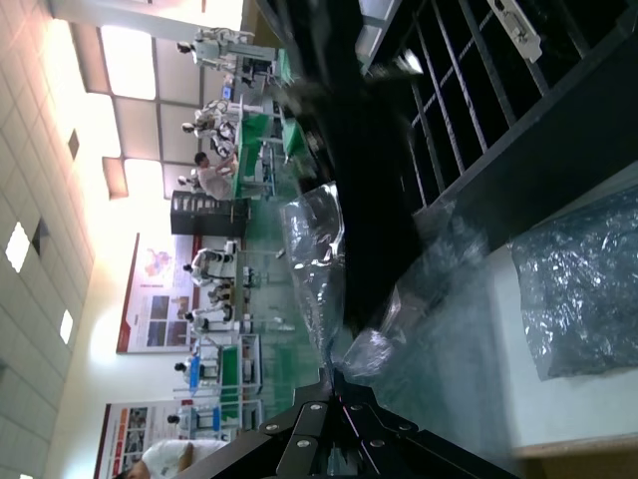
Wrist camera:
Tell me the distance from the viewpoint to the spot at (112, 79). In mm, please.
6578 mm
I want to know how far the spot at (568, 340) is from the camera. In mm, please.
394 mm
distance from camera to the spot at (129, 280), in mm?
7555 mm
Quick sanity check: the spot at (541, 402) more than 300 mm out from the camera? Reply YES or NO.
YES
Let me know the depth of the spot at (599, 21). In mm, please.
341 mm
